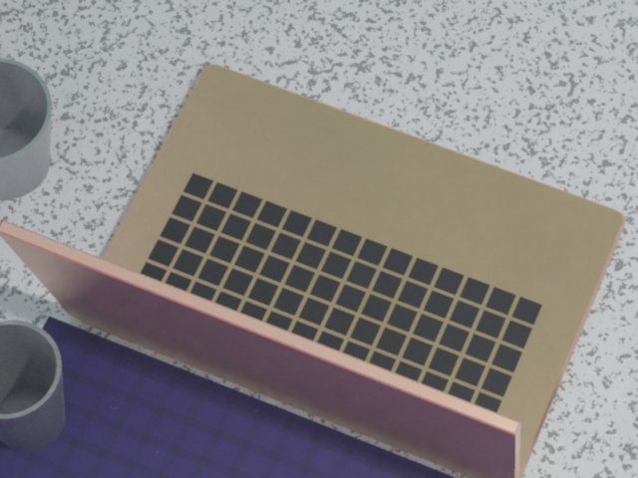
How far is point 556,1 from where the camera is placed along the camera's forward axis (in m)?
1.427

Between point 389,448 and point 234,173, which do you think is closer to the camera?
point 389,448

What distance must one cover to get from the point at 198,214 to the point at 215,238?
0.023 meters

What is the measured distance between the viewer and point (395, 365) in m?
1.286

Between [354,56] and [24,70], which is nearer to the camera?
[24,70]

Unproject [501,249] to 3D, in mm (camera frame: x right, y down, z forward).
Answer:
(126, 7, 1323)

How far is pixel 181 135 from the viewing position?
136.9 cm

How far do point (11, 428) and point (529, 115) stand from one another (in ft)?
1.441

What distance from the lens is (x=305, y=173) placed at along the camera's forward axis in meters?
1.353

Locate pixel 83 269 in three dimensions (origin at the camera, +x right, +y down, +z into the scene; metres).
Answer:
(-0.138, 0.018, 1.122)

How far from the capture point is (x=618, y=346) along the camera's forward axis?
4.271ft

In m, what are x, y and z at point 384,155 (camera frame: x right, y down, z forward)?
(0.046, -0.059, 1.358)

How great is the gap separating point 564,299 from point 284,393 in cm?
20.7

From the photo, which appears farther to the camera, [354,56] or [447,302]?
[354,56]

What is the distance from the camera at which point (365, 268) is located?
4.324ft

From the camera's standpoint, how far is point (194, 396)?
1292 millimetres

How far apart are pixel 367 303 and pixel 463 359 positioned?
0.252 feet

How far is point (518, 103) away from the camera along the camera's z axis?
4.557ft

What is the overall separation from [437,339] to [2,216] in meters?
0.322

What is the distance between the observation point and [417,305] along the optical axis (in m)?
1.305

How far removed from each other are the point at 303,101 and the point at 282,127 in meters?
0.027
